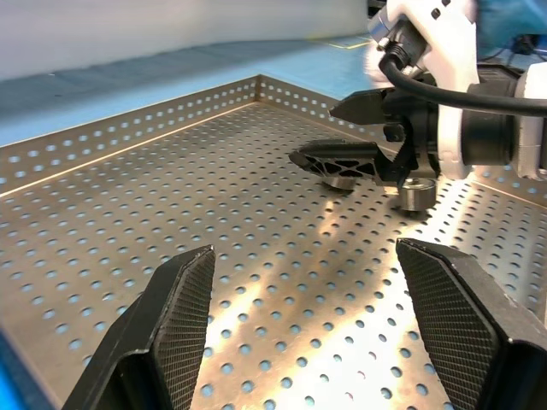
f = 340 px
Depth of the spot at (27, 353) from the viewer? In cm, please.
18.2 cm

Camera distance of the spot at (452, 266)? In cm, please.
7.5 cm

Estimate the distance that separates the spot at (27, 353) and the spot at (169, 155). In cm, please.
22.2 cm

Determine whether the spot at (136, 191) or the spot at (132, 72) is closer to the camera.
The spot at (136, 191)

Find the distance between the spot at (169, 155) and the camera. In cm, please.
35.7 cm

